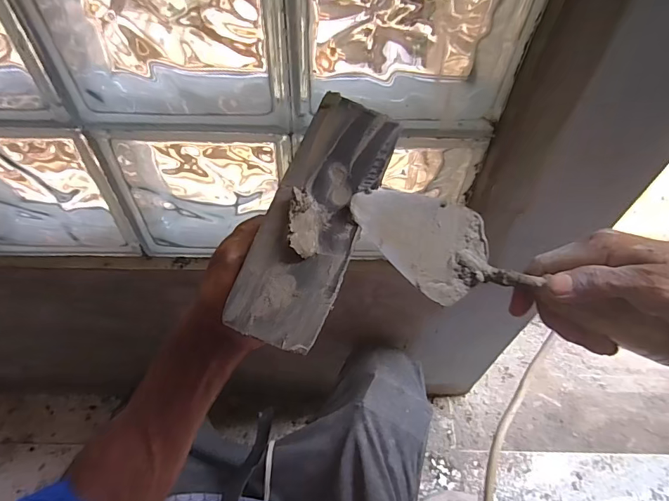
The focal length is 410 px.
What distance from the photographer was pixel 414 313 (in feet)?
2.00

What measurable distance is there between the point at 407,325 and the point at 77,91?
19.91 inches

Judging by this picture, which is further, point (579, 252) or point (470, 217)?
point (470, 217)

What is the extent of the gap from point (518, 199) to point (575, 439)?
69.3 centimetres

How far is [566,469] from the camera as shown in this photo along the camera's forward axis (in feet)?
2.64

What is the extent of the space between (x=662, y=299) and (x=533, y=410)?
2.514ft

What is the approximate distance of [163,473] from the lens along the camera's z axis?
319 millimetres

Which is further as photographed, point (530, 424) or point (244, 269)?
point (530, 424)

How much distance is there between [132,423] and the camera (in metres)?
0.30

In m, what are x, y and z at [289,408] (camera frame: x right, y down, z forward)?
(-0.090, 0.317, 0.829)

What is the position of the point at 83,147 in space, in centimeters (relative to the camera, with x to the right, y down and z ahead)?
(-23.5, -9.7, 38.6)

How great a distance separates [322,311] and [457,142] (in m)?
0.22

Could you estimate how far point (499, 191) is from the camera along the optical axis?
1.331ft

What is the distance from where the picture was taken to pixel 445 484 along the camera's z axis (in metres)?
0.78

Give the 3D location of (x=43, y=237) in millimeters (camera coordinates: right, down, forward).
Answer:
(-383, -17, 543)

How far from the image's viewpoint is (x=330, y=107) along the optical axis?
265 mm

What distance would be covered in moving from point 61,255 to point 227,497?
13.91 inches

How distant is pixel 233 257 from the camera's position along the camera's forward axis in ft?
0.86

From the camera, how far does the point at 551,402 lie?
2.994 ft

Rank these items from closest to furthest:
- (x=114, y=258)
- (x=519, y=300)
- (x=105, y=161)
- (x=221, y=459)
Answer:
(x=519, y=300) → (x=105, y=161) → (x=114, y=258) → (x=221, y=459)

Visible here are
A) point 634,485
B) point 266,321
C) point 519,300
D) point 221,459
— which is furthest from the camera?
point 634,485

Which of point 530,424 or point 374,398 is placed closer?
point 374,398

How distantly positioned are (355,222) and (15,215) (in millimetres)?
482
